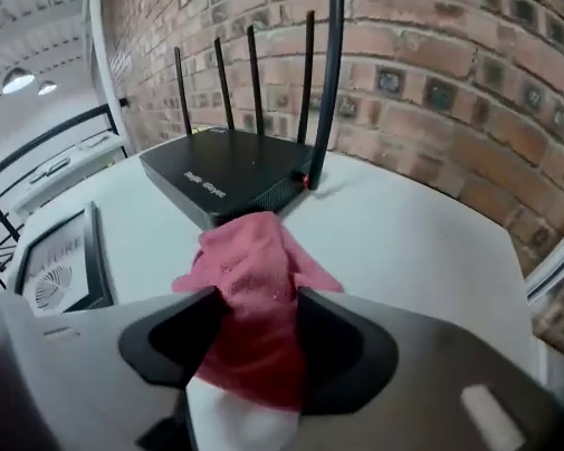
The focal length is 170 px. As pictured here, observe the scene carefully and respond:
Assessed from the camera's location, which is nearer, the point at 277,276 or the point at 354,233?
the point at 277,276

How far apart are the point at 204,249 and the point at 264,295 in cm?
5.7

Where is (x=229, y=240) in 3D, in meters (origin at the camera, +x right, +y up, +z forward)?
(-0.040, -0.012, 0.127)

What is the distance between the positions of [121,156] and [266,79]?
0.704 meters

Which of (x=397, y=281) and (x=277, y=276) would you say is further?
(x=397, y=281)

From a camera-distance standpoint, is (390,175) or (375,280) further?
(390,175)

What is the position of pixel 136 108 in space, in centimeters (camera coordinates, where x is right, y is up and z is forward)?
(-109.8, 88.4, 81.4)

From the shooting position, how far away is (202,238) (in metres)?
0.120

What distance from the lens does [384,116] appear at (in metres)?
0.232

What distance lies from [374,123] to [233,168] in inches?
10.09

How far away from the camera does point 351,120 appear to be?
0.875 ft

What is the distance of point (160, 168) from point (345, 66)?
337mm

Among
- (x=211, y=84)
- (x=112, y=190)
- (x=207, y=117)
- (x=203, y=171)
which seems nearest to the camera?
(x=203, y=171)

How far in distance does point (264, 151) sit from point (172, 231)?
0.152 m

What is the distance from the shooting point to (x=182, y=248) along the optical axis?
0.150 m

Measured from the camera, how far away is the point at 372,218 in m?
0.193

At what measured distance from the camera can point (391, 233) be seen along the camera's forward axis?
17.7 centimetres

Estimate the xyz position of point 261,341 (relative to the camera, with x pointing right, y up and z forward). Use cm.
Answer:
(-1.1, -7.8, 10.4)

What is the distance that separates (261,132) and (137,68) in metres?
1.118

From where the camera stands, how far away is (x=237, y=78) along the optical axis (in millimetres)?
324

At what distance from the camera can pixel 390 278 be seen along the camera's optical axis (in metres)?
0.141

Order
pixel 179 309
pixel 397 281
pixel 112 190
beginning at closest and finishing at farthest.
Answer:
pixel 179 309 < pixel 397 281 < pixel 112 190

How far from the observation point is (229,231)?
0.123 meters
